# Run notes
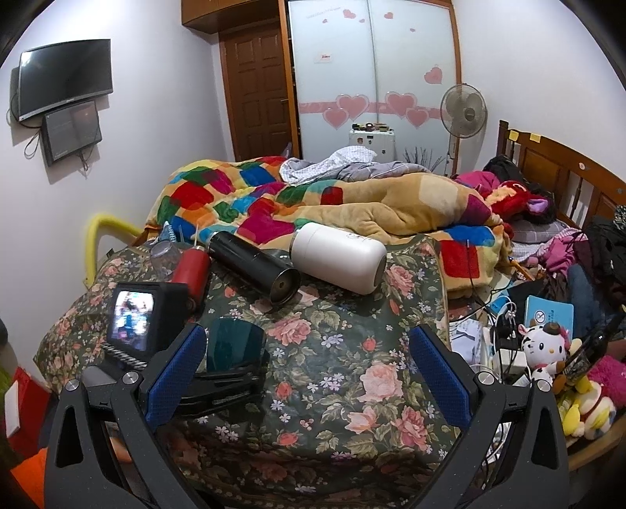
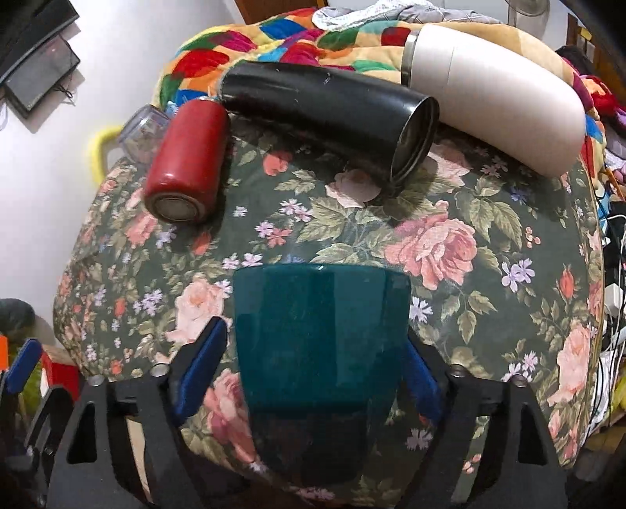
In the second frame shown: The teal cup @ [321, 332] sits 2.7 in from the camera.
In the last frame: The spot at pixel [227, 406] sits 5.0 in from the camera.
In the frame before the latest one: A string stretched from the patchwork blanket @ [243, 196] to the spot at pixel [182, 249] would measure 16.2 in.
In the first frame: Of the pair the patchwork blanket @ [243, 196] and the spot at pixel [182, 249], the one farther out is the patchwork blanket @ [243, 196].
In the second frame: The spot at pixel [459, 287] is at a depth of 4.5 in.
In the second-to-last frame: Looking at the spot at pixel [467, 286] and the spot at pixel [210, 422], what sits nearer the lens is the spot at pixel [210, 422].
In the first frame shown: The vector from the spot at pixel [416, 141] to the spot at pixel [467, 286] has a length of 72.0 in.
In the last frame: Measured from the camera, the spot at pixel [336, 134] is 5.0 in away.
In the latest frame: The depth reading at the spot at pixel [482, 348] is 3.9 in.
